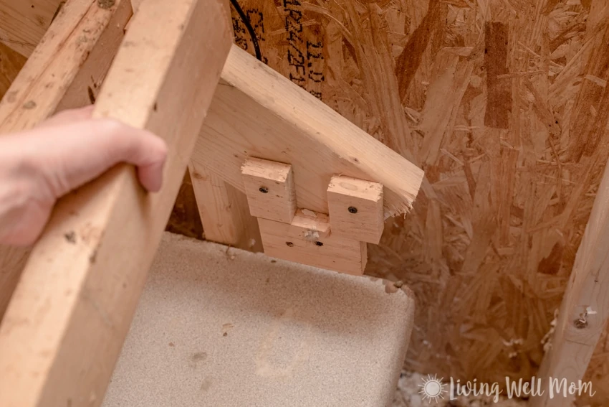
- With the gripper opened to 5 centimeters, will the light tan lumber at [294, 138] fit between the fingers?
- no
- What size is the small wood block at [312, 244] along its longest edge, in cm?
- 11.8 centimeters
